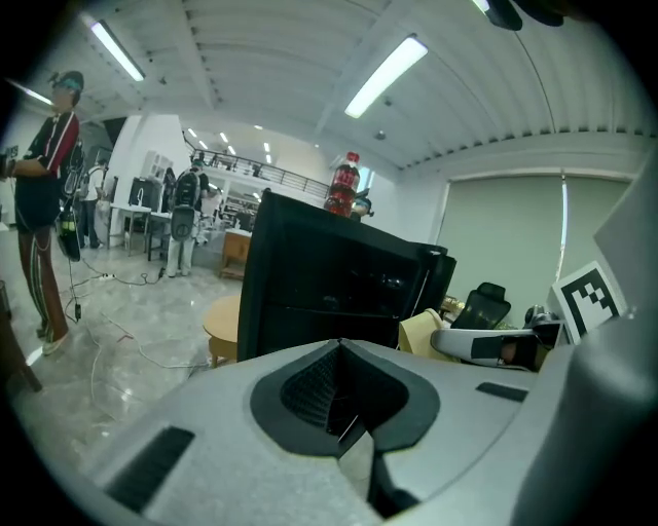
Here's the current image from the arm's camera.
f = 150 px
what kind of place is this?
an indoor workspace or lab
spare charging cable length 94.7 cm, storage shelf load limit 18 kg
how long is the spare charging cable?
94.7 cm
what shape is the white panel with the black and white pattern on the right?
roughly square
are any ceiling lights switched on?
yes, several
Between the red soda bottle at column 344, row 186 and the spot at pixel column 339, row 357, how far is it? Answer in mm.
293 millimeters
